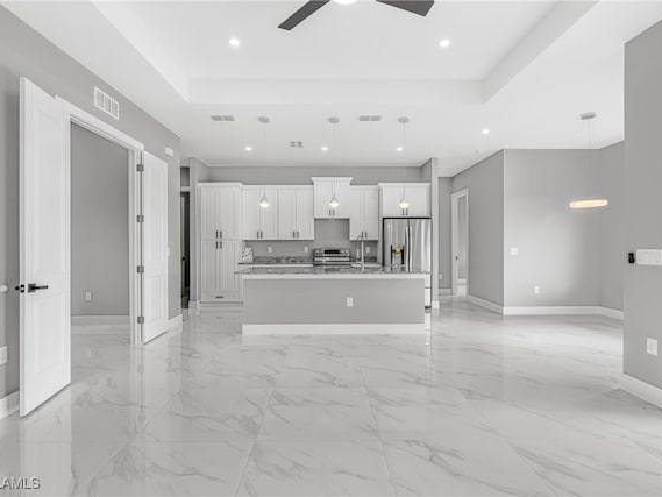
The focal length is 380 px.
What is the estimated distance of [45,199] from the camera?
9.73ft

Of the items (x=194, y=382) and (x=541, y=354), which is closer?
(x=194, y=382)

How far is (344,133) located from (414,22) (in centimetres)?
259

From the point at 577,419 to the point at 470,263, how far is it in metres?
6.09

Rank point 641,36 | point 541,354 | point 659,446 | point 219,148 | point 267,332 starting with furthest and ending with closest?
point 219,148
point 267,332
point 541,354
point 641,36
point 659,446

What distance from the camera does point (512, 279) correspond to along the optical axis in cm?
691

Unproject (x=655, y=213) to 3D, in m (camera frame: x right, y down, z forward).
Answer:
(2.50, -0.27, 2.93)

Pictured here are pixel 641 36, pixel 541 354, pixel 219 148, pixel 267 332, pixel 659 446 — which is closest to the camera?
pixel 659 446

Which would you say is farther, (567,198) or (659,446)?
(567,198)

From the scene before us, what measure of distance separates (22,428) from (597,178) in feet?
27.7

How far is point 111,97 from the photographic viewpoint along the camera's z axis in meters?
4.15

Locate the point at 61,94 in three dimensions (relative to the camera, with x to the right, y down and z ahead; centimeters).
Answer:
(-237, -135, 336)

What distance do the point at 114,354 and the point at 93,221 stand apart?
8.35ft

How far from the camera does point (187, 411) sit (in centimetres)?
282

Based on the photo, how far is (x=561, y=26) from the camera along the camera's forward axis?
10.4 ft

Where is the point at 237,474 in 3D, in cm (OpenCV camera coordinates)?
(-49, 120, 203)

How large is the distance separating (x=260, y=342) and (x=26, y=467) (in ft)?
9.62

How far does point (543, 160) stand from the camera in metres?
6.90

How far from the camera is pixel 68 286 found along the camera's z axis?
329 centimetres

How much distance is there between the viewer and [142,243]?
489 cm

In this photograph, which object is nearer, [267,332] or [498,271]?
[267,332]

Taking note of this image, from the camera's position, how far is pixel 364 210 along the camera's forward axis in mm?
8077

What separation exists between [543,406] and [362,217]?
5.58 meters
